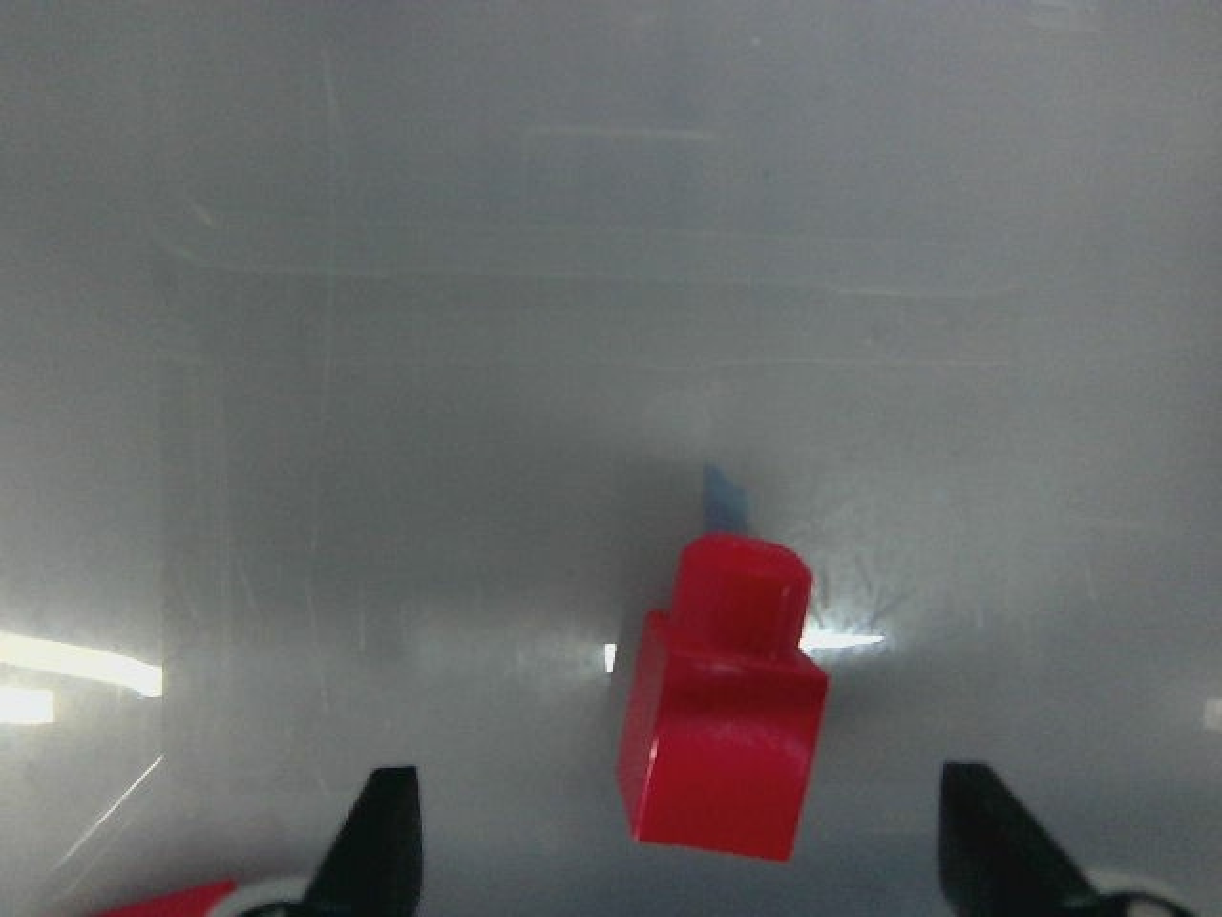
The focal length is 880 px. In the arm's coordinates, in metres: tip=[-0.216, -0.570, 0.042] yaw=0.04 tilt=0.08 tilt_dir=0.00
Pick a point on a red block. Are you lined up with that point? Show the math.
Red block: pixel (720, 715)
Where the gripper would land: (678, 764)
Gap right in the picture ~ 0.008 m
Gap up in the picture ~ 0.010 m
Picture right, in the arm's axes = (cos(yaw), sin(yaw)) = (cos(0.04), sin(0.04)) = (0.999, 0.040)
Picture up, in the arm's axes = (-sin(yaw), cos(yaw)) = (-0.040, 0.999)
Move = gap right * picture right + gap up * picture up = 0.008 * (0.999, 0.040) + 0.010 * (-0.040, 0.999) = (0.008, 0.010) m
Target = tip + move = (-0.216, -0.570) + (0.008, 0.010) = (-0.208, -0.560) m
Length of the move = sqrt(0.008**2 + 0.010**2) = 0.013 m
Lined up (within 0.02 m)? 0.013 < 0.02, so yes
